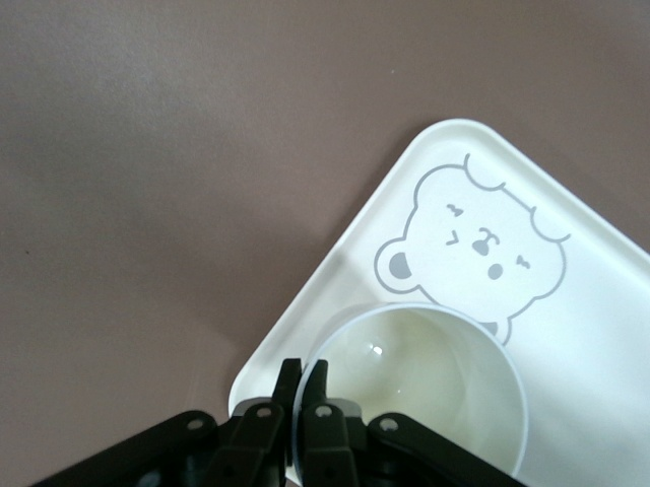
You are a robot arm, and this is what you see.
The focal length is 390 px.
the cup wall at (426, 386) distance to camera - 186 mm.
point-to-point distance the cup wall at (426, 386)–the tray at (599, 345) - 124 mm.
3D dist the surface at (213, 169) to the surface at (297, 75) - 71 mm.
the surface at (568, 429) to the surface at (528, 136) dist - 176 mm.
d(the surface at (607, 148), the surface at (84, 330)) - 320 mm.
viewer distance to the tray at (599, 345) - 232 mm.
